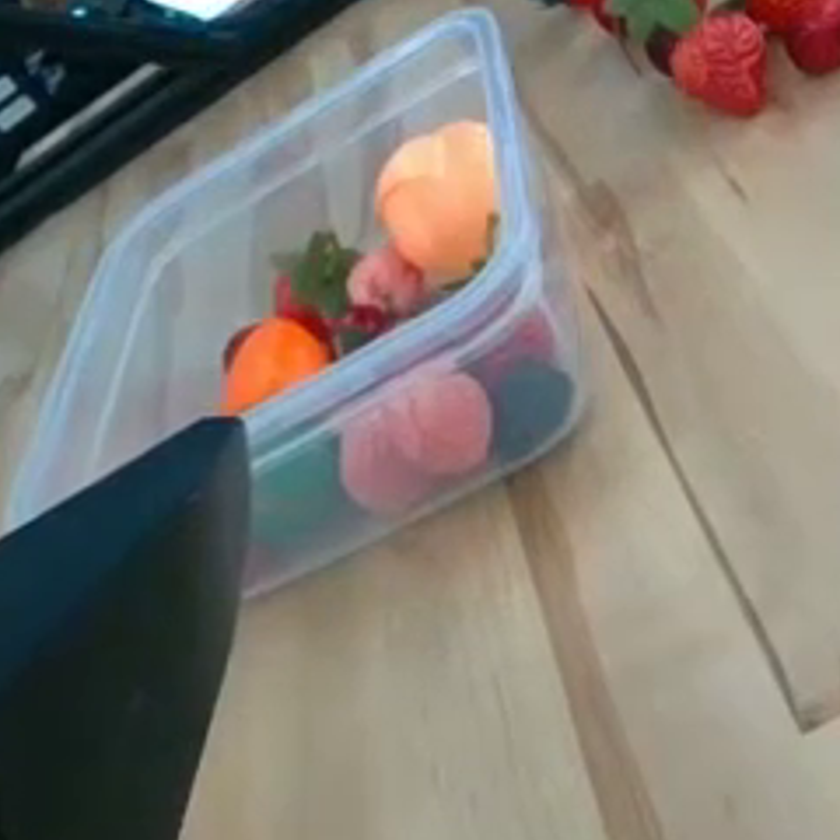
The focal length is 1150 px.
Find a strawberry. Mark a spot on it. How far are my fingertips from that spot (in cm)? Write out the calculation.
Where the fingertips would meet: at (597, 470), depth ≈ 10.9 cm
Strawberry: at (722, 50), depth ≈ 36.6 cm
Ahead = object depth - fingertip depth = 36.6 - 10.9 = 25.7 cm
Right of the fingertips ≈ 6.5 cm
Down from the fingertips ≈ -9.0 cm
Straight-line distance = √(ahead² + right² + down²) = √(25.7² + 6.5² + (-9.0)²) = 28.0 cm
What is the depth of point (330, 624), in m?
0.312
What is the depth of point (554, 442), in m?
0.310
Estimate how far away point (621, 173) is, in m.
0.393
